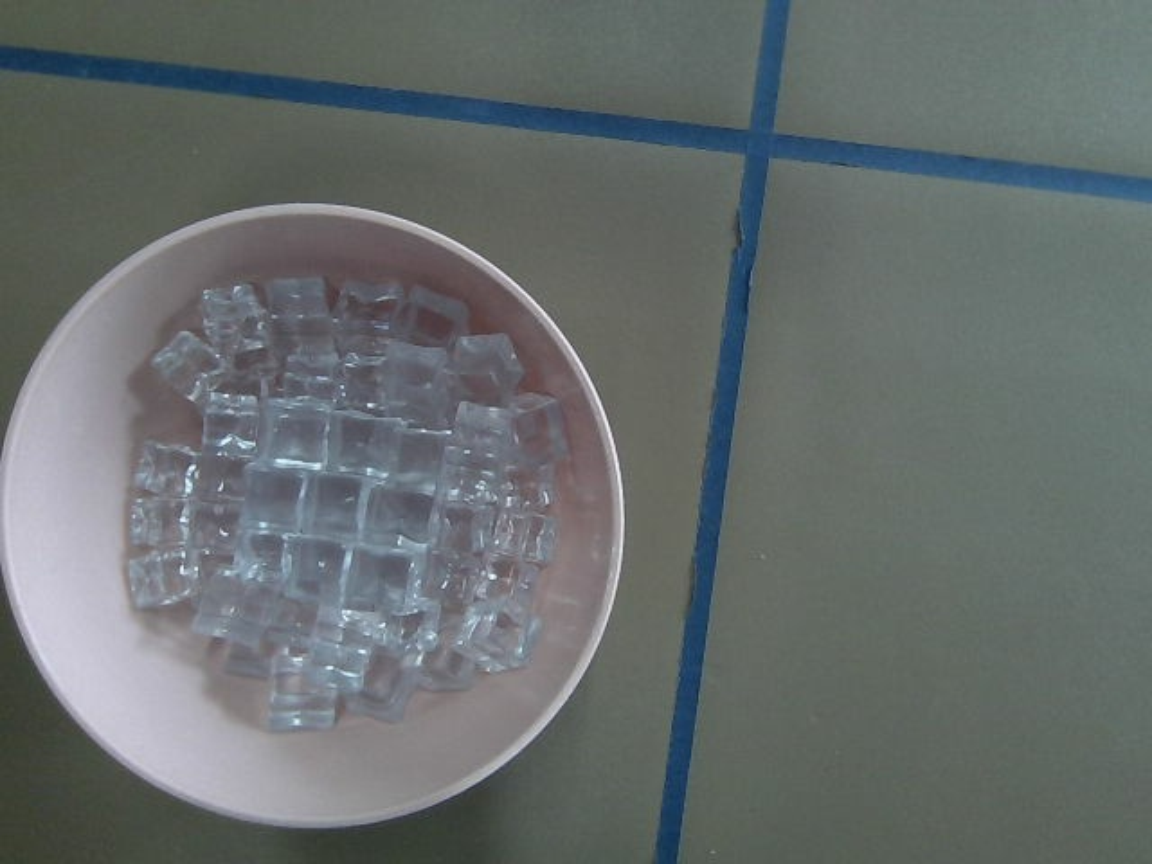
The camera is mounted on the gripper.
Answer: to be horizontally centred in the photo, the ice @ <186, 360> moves right.
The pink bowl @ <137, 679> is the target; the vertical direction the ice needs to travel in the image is down.
